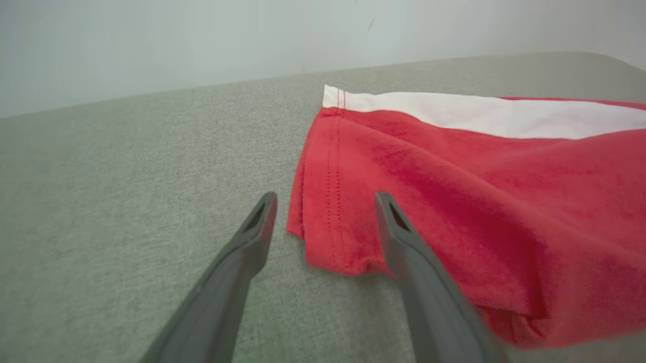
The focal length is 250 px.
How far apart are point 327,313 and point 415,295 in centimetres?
4.9

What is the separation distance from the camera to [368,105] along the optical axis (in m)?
0.18

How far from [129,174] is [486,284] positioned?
0.19 meters

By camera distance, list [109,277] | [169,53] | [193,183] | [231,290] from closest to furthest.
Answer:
[231,290] < [109,277] < [193,183] < [169,53]

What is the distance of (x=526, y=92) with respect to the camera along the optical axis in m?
0.26

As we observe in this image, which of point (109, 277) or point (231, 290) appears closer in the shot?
point (231, 290)

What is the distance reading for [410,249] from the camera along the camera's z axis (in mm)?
77

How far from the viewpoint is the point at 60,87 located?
11.98 inches

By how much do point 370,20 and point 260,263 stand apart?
0.41 m

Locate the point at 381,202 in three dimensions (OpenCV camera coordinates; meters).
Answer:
(0.023, 0.011, 0.097)

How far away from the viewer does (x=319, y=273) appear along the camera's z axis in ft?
0.38

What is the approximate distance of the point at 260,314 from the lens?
0.10m

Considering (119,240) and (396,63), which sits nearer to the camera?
(119,240)

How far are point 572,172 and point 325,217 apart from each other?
13.3cm

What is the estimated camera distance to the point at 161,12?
0.970 feet

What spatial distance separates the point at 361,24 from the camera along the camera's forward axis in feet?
1.27

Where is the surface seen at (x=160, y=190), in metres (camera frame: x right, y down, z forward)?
(-0.090, 0.009, 0.142)

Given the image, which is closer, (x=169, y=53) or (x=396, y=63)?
(x=169, y=53)

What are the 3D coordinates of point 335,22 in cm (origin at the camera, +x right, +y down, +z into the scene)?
(2.0, -22.4, 37.3)

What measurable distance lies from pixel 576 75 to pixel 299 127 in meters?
0.38

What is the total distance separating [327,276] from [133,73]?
372 mm

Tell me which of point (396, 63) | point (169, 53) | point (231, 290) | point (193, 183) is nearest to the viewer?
point (231, 290)

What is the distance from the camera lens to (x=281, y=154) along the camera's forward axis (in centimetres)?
17.0
